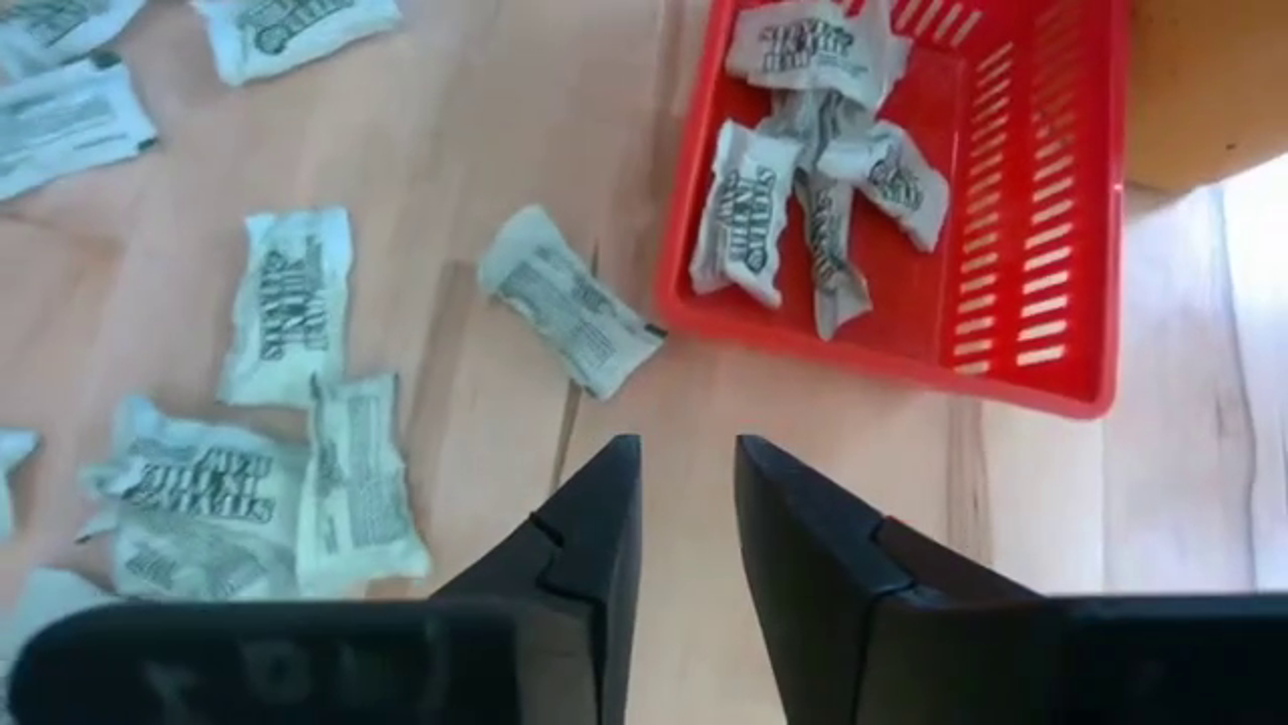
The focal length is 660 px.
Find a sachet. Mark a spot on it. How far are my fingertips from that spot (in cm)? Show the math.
Where the fingertips would meet: pixel (702, 471), depth ~ 10.9 cm
Sachet: pixel (570, 299), depth ~ 19.0 cm
Ahead = object depth - fingertip depth = 19.0 - 10.9 = 8.1 cm
Right of the fingertips ~ -3.0 cm
Down from the fingertips ~ -3.6 cm
Total distance = sqrt(ahead**2 + right**2 + down**2) = sqrt(8.1**2 + (-3.0)**2 + (-3.6)**2) = 9.4 cm
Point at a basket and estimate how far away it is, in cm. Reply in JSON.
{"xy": [1009, 240], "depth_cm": 19.5}
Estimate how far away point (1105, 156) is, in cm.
16.9
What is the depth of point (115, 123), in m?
0.19
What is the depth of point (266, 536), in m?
0.17
